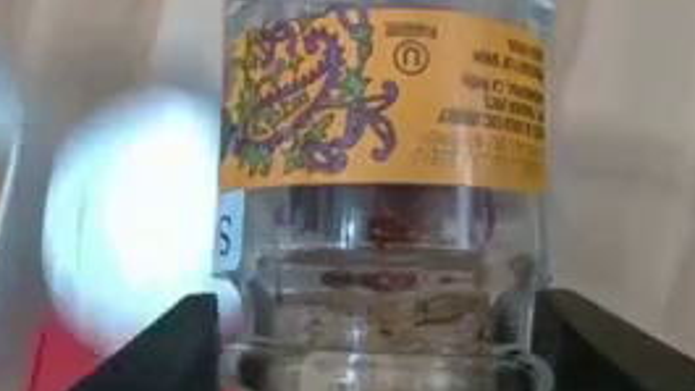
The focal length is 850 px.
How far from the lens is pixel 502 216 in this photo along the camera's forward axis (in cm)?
9.0

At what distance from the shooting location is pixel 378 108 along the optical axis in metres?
0.086

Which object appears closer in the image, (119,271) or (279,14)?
(279,14)

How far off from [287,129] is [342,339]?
22mm

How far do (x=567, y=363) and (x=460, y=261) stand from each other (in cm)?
1.8

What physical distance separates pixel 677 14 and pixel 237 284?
209mm

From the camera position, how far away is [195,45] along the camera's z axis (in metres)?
0.278

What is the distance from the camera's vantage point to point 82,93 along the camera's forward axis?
28.2 centimetres

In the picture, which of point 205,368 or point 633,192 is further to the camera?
point 633,192

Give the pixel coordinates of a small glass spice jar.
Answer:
(384, 161)

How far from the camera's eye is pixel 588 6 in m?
0.262

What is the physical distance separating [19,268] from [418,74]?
0.752ft

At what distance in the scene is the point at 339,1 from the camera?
89mm

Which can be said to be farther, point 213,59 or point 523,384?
point 213,59

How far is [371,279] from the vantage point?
86 millimetres

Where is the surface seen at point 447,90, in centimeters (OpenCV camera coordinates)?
(1.0, -1.1, 8.7)

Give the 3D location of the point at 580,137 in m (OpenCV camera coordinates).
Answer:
(0.070, -0.018, 0.260)

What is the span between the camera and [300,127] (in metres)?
0.088
